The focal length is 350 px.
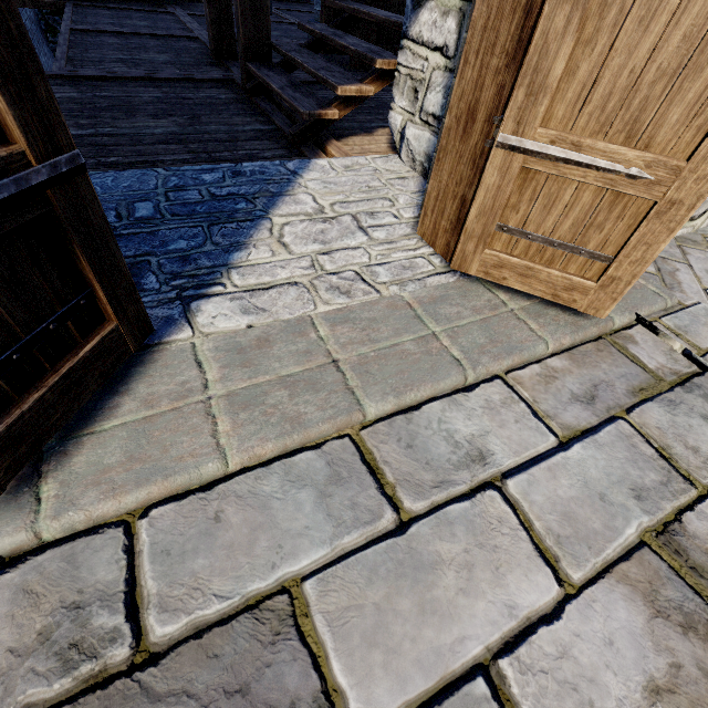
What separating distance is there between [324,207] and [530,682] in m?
2.58

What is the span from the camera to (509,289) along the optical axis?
2072 mm

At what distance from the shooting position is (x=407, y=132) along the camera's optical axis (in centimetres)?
310

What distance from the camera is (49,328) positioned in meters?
1.02

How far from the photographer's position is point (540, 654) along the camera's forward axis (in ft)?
3.22

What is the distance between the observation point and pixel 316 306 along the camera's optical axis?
1797 mm

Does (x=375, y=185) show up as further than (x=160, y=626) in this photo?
Yes

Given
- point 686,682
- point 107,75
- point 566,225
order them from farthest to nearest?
point 107,75
point 566,225
point 686,682

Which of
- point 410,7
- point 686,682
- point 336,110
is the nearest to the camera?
point 686,682

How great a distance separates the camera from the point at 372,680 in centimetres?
91

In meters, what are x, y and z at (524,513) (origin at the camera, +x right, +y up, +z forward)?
(0.61, -0.57, 1.27)

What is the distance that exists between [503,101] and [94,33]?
7684 millimetres

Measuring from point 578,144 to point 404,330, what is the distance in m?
1.02

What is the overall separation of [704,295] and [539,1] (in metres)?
2.11

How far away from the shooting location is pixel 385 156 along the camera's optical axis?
11.0 ft

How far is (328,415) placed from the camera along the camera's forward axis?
1365 millimetres

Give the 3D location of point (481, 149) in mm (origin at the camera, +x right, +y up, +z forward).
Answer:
(612, 977, 1694)

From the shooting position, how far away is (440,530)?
1165mm

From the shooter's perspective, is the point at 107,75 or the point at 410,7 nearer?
the point at 410,7

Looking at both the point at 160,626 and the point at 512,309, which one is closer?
the point at 160,626

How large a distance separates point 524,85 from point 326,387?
55.3 inches

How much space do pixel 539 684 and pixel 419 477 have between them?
60 centimetres

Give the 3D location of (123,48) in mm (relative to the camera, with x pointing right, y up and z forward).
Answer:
(-3474, 4607, 5332)
